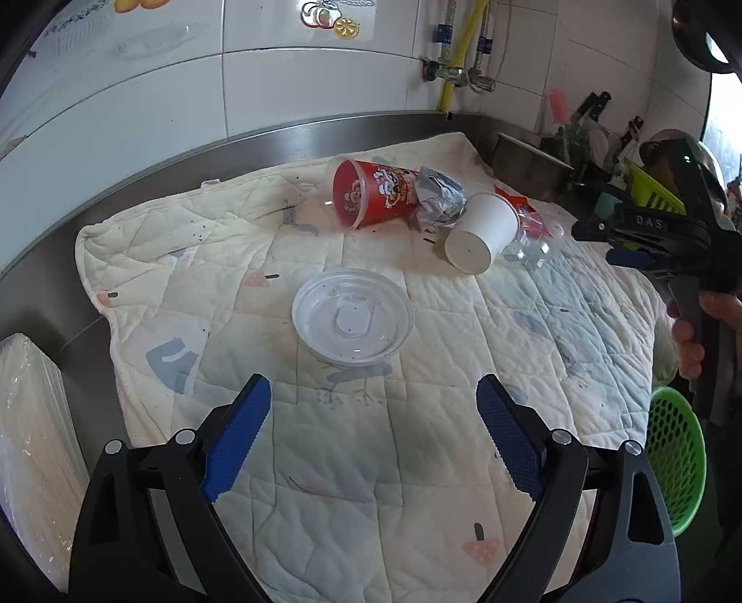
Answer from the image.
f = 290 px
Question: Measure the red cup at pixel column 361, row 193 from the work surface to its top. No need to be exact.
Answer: Approximately 75mm.

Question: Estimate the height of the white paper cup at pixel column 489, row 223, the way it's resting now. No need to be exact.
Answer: Approximately 64mm.

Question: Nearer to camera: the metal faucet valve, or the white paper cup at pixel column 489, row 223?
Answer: The white paper cup.

